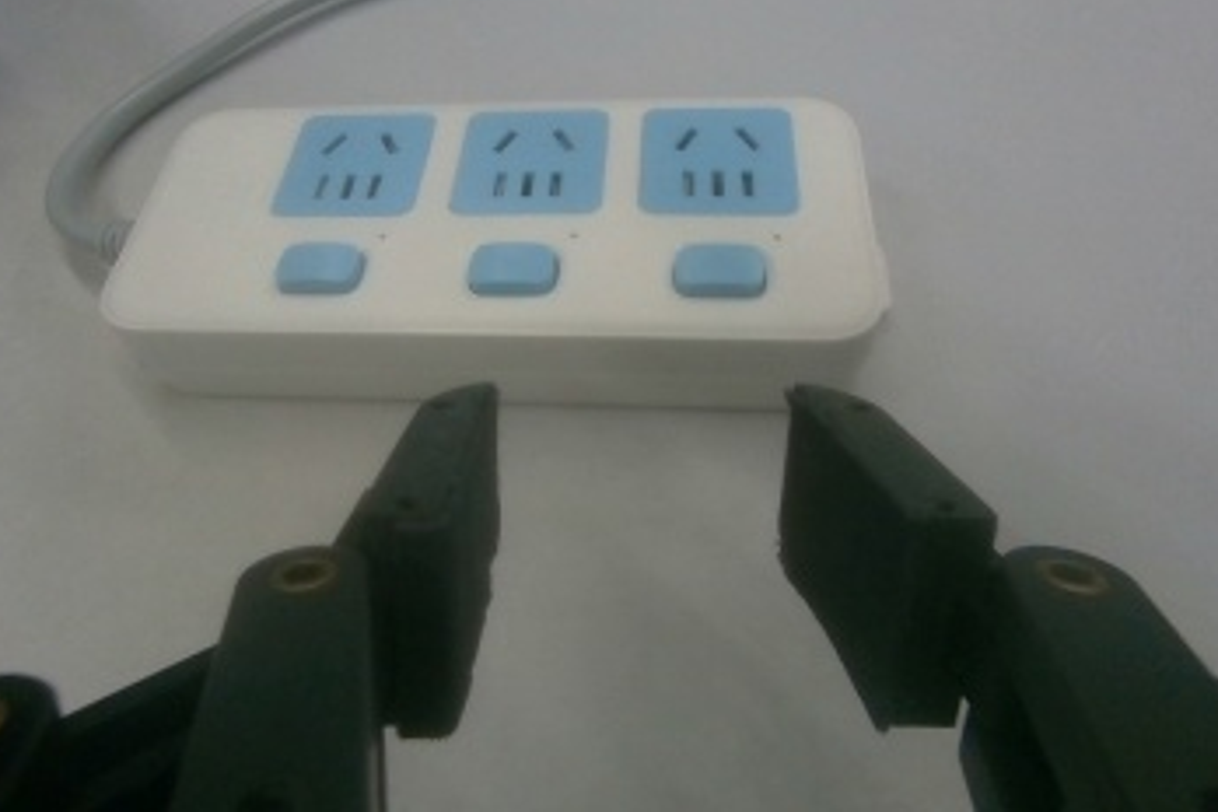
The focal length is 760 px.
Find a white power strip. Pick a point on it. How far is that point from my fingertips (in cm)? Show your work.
Where the fingertips would meet: pixel (636, 436), depth ≈ 11.2 cm
White power strip: pixel (589, 253), depth ≈ 15.8 cm
Forward = object depth - fingertip depth = 15.8 - 11.2 = 4.6 cm
Right of the fingertips ≈ -0.6 cm
Down from the fingertips ≈ -3.5 cm
Total distance = sqrt(forward^2 + right^2 + down^2) = sqrt(4.6^2 + (-0.6)^2 + (-3.5)^2) = 5.8 cm
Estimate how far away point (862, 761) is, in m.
0.132
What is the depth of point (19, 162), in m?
0.234
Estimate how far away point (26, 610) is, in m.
0.158
